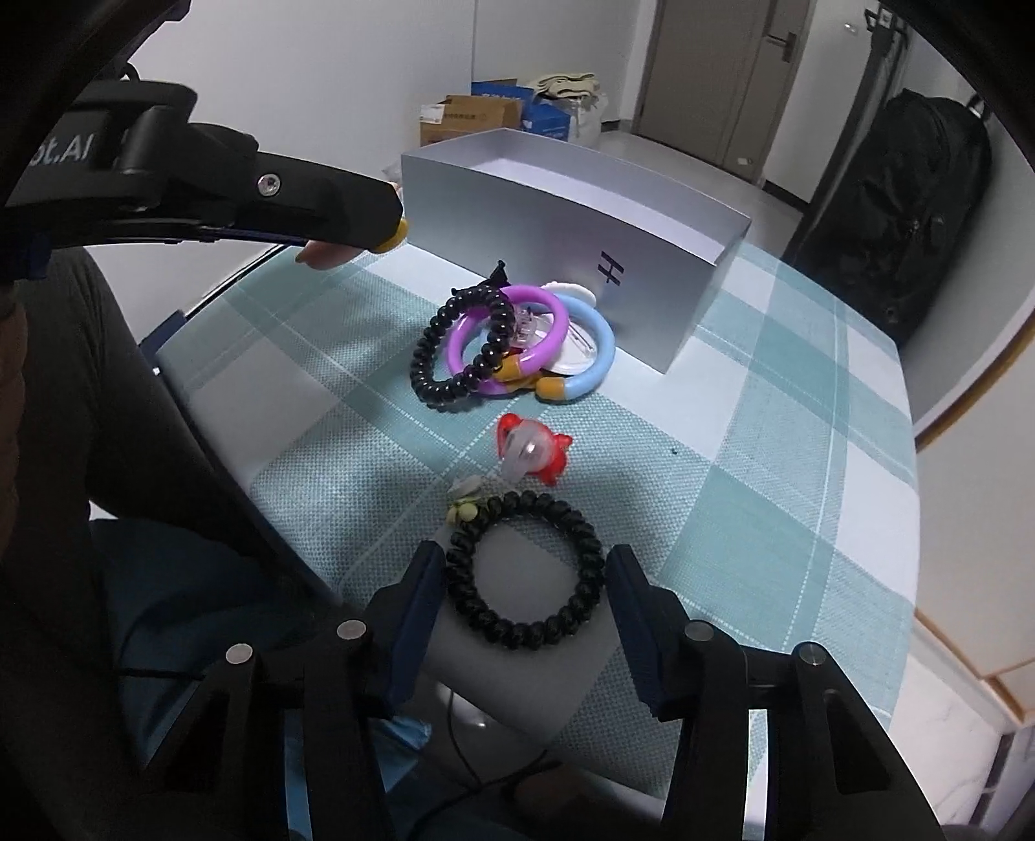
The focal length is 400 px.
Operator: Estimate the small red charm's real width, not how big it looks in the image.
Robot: 14 mm wide.
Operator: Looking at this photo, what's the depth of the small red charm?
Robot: I'd say 133 mm.
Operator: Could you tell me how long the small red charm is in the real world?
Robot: Around 27 mm, longest side.
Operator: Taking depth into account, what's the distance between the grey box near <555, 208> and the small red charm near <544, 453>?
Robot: Around 106 mm.
